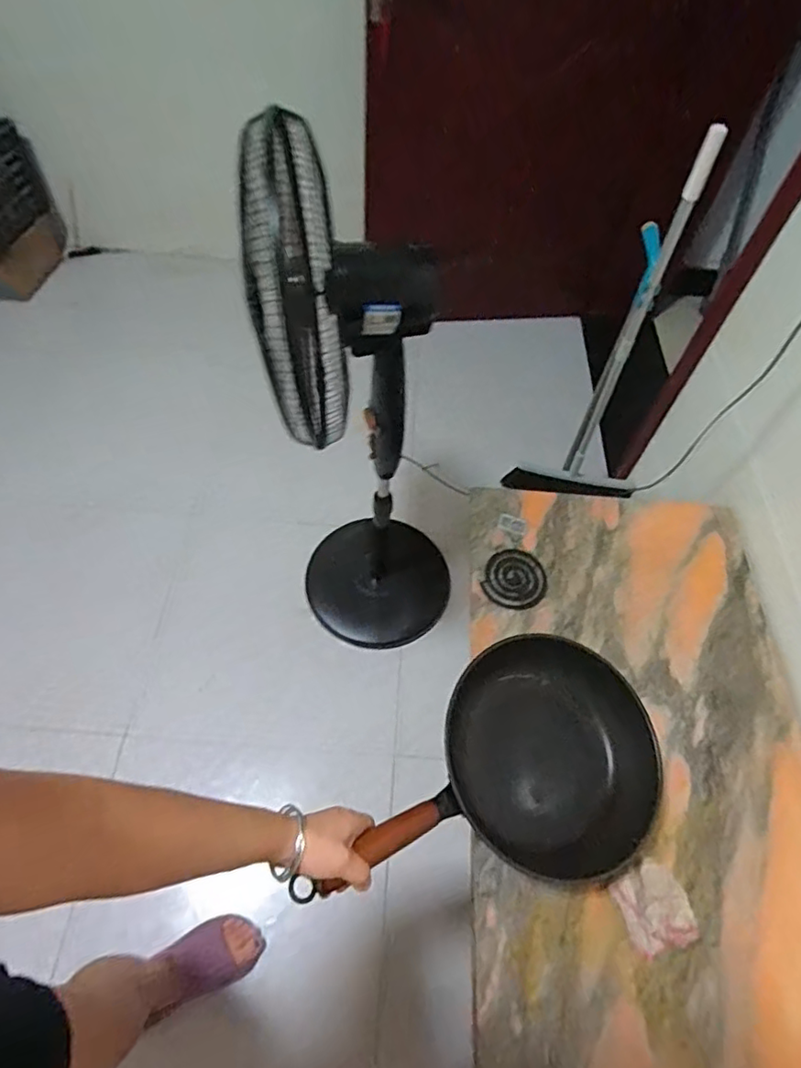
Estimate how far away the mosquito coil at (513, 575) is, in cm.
98.9
